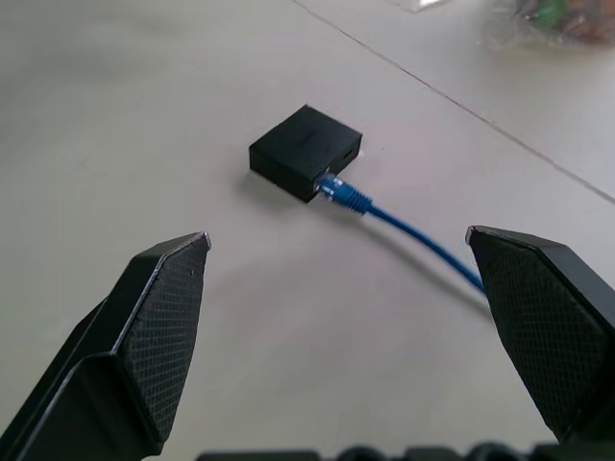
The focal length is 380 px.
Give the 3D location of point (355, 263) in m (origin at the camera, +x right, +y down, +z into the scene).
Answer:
(0.026, 0.016, 0.193)

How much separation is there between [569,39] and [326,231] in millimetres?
353

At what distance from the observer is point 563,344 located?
0.215 feet

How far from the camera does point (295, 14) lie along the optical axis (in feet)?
1.174

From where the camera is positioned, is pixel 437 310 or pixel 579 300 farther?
pixel 437 310

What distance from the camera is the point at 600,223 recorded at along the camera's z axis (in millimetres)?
228

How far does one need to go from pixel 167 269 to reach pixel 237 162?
167 millimetres

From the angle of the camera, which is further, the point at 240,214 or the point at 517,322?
the point at 240,214

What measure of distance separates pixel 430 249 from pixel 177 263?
15.2 centimetres

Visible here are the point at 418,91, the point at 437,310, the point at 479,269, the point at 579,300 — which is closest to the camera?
the point at 579,300

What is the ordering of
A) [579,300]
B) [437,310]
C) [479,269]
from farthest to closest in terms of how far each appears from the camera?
[437,310]
[479,269]
[579,300]

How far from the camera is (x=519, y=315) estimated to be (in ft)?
0.258

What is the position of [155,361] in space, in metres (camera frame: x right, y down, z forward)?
(-0.026, 0.023, 0.066)

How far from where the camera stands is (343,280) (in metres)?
0.185

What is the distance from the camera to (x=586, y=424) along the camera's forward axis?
0.061m

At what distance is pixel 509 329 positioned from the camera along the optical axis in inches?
3.24

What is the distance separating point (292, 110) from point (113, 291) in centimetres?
22.3

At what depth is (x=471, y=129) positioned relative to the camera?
0.899 ft

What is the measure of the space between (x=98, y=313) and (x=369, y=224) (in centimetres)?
16.4

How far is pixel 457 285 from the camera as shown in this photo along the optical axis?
188 mm

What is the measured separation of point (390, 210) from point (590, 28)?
13.06 inches

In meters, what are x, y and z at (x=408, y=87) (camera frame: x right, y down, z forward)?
(0.084, -0.115, 0.300)

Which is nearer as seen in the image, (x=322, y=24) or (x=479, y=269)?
(x=479, y=269)
